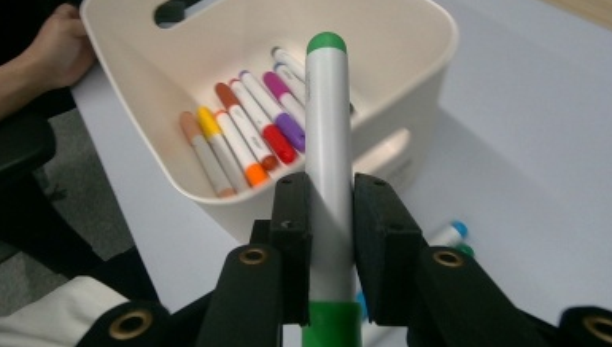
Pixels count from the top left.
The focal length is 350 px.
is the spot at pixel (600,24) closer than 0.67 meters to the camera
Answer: Yes.
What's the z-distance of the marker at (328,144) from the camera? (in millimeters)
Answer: 102 millimeters.
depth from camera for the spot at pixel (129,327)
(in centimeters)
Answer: 5.5 centimeters.
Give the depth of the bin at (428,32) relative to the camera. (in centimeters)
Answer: 21.9 centimeters.
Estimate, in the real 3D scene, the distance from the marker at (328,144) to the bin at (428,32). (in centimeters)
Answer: 15.8 centimeters.
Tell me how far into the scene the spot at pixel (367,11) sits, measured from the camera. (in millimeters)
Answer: 267 millimeters.
